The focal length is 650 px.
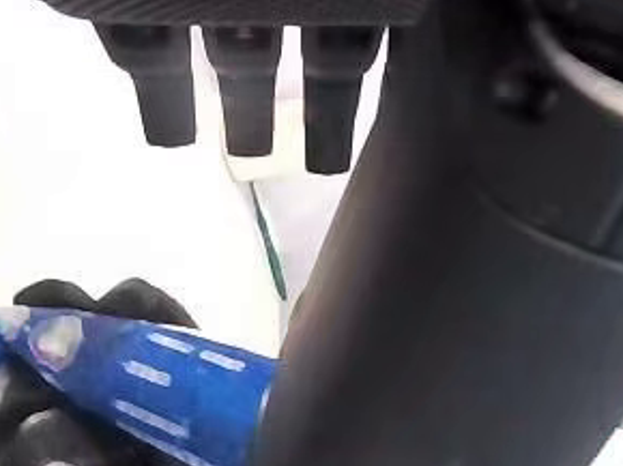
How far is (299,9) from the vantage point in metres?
0.078

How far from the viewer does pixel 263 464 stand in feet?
0.272

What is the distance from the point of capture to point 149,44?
0.122 metres

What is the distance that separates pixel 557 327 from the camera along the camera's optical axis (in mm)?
51

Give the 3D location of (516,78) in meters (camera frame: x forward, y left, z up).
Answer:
(0.047, -0.015, 0.011)

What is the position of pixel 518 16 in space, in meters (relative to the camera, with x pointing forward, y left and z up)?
(0.049, -0.016, 0.017)

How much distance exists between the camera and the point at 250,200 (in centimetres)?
80.6

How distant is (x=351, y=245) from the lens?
0.196ft

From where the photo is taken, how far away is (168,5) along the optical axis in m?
0.075

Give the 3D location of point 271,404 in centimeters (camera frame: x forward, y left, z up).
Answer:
(8.1, 0.5, -2.1)

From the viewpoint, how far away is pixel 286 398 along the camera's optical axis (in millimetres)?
75

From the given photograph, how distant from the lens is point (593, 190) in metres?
0.044
